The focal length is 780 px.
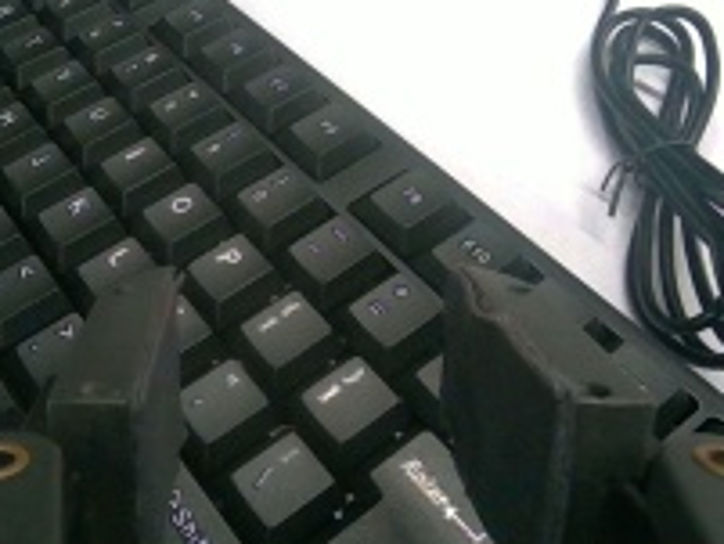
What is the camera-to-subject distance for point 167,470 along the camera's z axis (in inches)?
3.31

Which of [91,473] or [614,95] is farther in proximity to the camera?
[614,95]

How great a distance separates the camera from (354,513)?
0.434 ft

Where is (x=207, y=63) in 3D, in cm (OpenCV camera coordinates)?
(-4.0, -5.4, 19.8)

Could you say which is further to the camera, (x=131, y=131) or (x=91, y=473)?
(x=131, y=131)

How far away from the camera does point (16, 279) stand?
154 mm

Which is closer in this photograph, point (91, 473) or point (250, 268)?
point (91, 473)

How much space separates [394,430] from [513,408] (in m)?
0.059

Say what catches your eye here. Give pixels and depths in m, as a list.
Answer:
- keyboard (23, 88): 0.195 m

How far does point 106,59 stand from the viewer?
0.199 m

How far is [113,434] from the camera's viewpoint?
7.1cm

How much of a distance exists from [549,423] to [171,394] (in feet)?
0.132

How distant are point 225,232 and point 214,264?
0.011 meters

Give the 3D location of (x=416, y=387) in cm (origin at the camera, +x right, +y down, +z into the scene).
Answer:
(0.9, 2.1, 14.5)

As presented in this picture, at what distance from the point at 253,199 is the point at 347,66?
0.266 ft

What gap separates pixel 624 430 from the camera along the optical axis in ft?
0.248

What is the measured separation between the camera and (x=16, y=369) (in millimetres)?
145

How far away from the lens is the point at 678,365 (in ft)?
0.497
